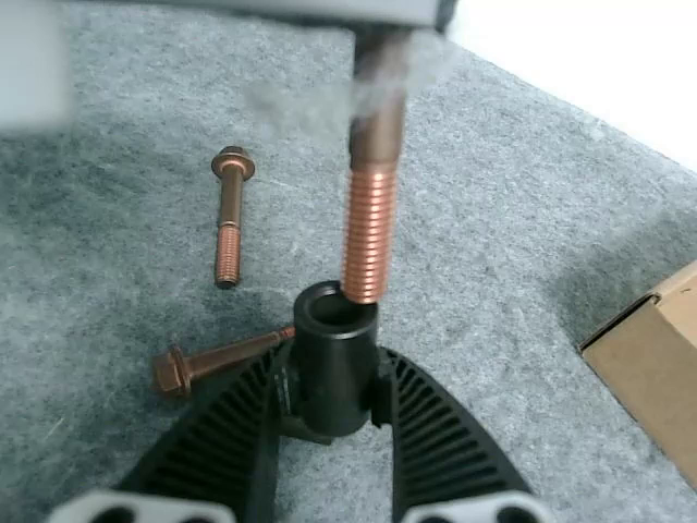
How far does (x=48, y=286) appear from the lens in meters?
0.188

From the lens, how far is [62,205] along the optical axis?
0.212m

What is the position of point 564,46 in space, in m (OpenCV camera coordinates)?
(0.150, -0.159, 0.364)

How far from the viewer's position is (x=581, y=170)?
32.9 centimetres

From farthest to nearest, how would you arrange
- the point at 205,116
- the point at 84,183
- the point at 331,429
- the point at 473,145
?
the point at 473,145 > the point at 205,116 > the point at 84,183 > the point at 331,429

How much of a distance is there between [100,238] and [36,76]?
4.60 inches

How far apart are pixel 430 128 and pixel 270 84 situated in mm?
104

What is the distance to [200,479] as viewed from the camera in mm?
80

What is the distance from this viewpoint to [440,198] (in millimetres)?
278

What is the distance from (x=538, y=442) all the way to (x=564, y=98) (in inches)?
11.27

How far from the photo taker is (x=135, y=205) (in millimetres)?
221

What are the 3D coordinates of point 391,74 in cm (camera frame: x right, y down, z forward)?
(0.5, -2.9, 7.5)

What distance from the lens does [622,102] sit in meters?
0.368

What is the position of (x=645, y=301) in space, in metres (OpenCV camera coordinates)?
(0.115, 0.016, 0.200)

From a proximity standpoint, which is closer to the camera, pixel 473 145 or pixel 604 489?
pixel 604 489

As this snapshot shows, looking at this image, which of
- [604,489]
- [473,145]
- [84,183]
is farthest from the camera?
[473,145]

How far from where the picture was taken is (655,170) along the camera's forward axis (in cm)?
34.6

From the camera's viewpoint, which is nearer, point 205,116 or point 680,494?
point 680,494

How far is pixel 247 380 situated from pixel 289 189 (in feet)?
0.519

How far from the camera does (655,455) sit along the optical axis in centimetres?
21.0

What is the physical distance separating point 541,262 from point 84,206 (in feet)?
0.740

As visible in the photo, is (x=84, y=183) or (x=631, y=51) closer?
(x=84, y=183)
